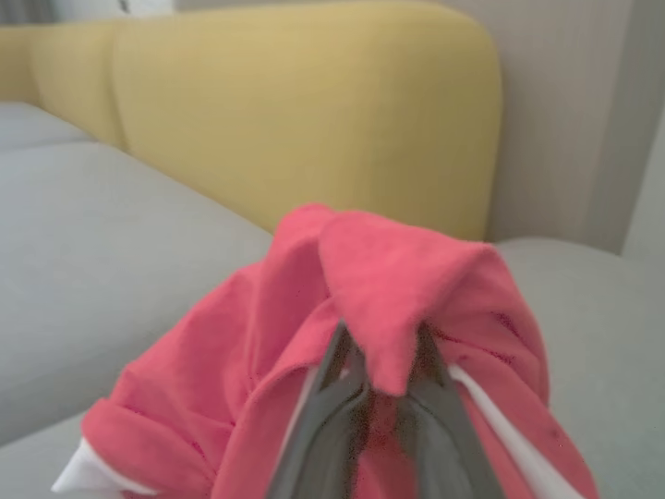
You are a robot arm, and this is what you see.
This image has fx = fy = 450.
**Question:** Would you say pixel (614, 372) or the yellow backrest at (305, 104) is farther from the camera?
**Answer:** the yellow backrest at (305, 104)

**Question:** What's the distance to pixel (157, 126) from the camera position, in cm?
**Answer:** 120.9 centimetres

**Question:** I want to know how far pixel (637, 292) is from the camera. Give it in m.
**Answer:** 0.494 metres

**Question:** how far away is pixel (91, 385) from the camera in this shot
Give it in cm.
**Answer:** 49.9 centimetres

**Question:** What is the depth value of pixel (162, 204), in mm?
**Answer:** 849 millimetres

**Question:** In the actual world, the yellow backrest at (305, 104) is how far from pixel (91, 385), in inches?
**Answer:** 18.2 inches

